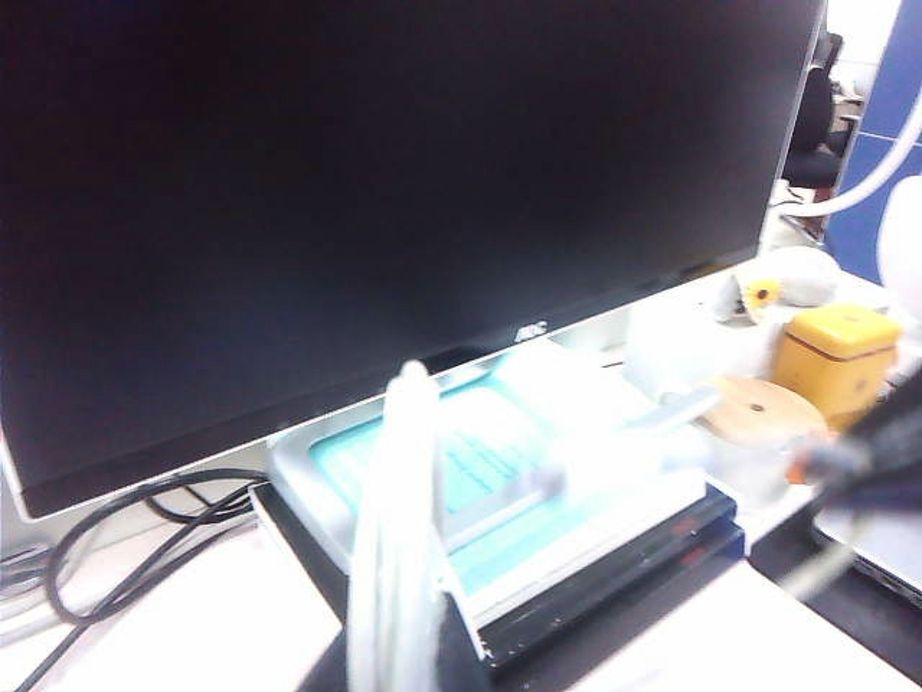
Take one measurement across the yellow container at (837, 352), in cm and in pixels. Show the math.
True size ≈ 9.9 cm
Opposite edges: (784, 336), (881, 383)
Apparent size = √((881 - 784)² + (383 - 336)²) = 108 px
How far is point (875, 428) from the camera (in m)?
0.127
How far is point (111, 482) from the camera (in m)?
0.268
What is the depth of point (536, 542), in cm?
38.6
